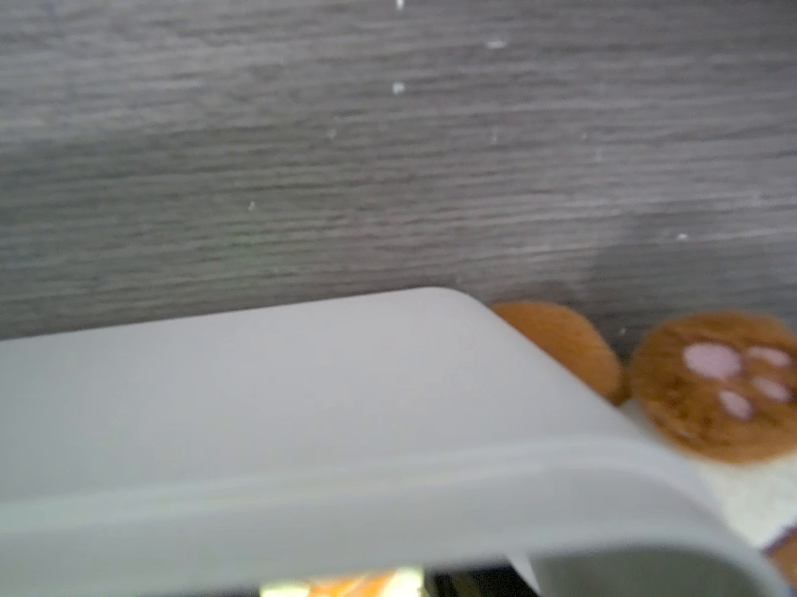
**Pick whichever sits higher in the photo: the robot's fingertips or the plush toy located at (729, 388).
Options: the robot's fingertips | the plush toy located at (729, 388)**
the plush toy located at (729, 388)

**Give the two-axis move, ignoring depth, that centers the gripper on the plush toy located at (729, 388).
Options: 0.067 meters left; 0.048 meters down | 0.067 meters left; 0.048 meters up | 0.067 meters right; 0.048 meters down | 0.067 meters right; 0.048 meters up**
0.067 meters right; 0.048 meters up

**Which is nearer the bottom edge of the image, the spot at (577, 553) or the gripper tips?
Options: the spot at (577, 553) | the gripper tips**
the spot at (577, 553)

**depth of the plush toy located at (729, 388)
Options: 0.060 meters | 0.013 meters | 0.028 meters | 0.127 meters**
0.060 meters

